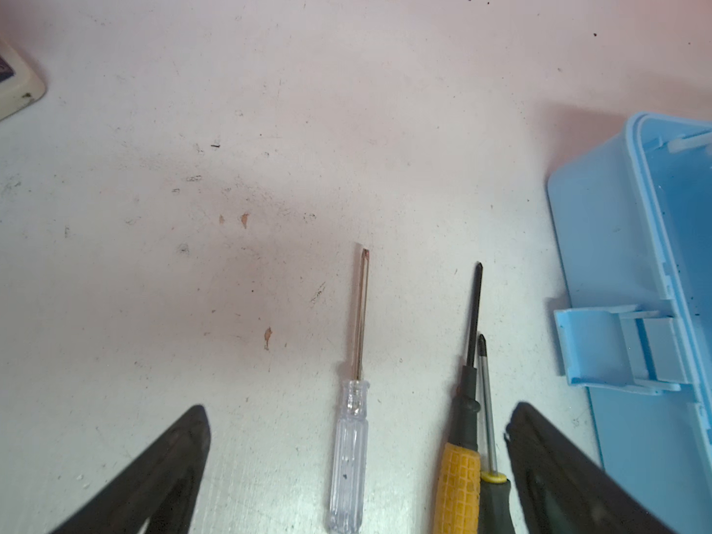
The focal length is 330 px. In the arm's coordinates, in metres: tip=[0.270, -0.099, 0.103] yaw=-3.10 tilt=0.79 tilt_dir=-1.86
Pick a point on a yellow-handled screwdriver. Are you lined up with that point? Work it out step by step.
Yellow-handled screwdriver: pixel (458, 476)
Where the gripper would land if lowered vertically: (298, 387)
Gap right in the picture ≈ 0.087 m
Gap up in the picture ≈ -0.045 m
Picture right, in the arm's axes = (cos(yaw), sin(yaw)) = (cos(-3.10), sin(-3.10)) = (-0.999, -0.042)
Picture up, in the arm's axes = (-sin(yaw), cos(yaw)) = (0.042, -0.999)
Move = gap right × picture right + gap up × picture up = 0.087 × (-0.999, -0.042) + (-0.045) × (0.042, -0.999) = (-0.089, 0.041) m
Goal = tip + move = (0.270, -0.099) + (-0.089, 0.041) = (0.181, -0.058) m
Length of the move = √((-0.089)² + 0.041²) = 0.098 m
Lined up (within 0.02 m)? 0.098 ≥ 0.02, so no
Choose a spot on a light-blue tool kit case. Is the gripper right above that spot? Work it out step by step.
Light-blue tool kit case: pixel (703, 190)
Where the gripper would land if lowered vertically: (298, 387)
Gap right in the picture ≈ 0.318 m
Gap up in the picture ≈ 0.131 m
Picture right, in the arm's axes = (cos(yaw), sin(yaw)) = (cos(-3.10), sin(-3.10)) = (-0.999, -0.042)
Picture up, in the arm's axes = (-sin(yaw), cos(yaw)) = (0.042, -0.999)
Move = gap right × picture right + gap up × picture up = 0.318 × (-0.999, -0.042) + 0.131 × (0.042, -0.999) = (-0.312, -0.144) m
Goal = tip + move = (0.270, -0.099) + (-0.312, -0.144) = (-0.042, -0.243) m
Length of the move = √((-0.312)² + (-0.144)²) = 0.344 m
Lined up (within 0.02 m)? 0.344 ≥ 0.02, so no
